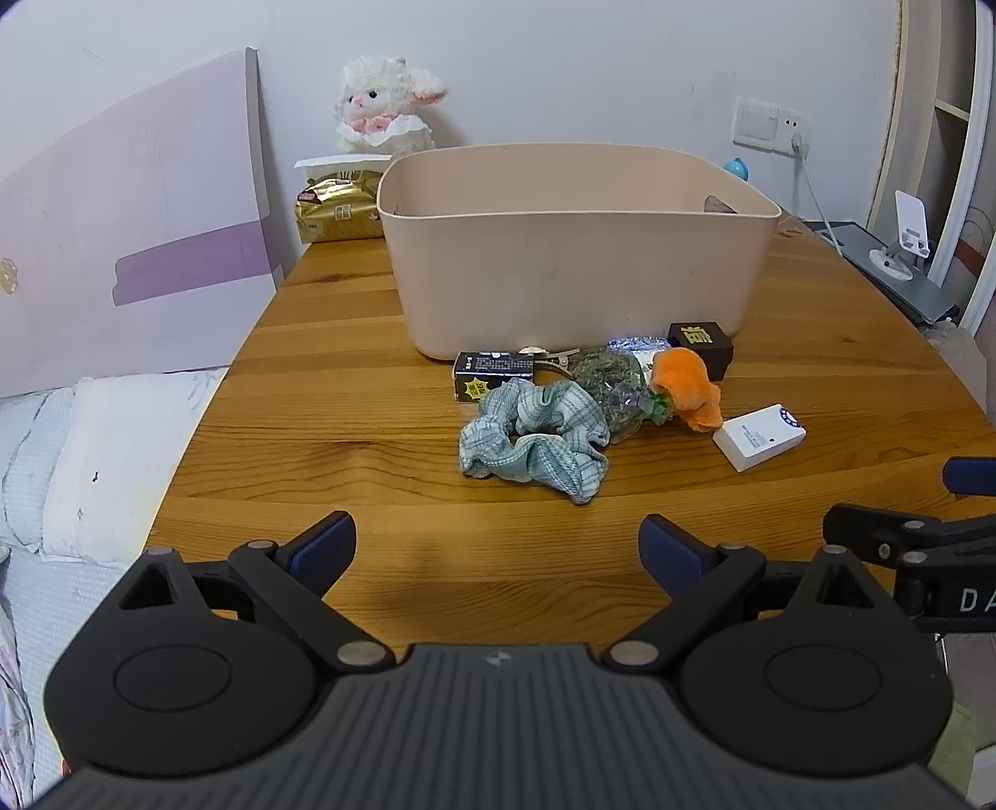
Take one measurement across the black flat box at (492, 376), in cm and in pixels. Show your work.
Actual size ≈ 5.2 cm
Endpoints: (452, 376), (533, 376)
Size in pixels = 533 - 452 = 81 px
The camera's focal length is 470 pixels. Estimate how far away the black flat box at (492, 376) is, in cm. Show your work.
Distance = focal length · actual size / size in pixels = 470 · 5.2 / 81 = 30.2 cm
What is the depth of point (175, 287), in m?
0.65
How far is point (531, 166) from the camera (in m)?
0.41
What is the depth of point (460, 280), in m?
0.28
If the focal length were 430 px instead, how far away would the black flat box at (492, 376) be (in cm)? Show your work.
Distance = focal length · actual size / size in pixels = 430 · 5.2 / 81 = 27.6 cm
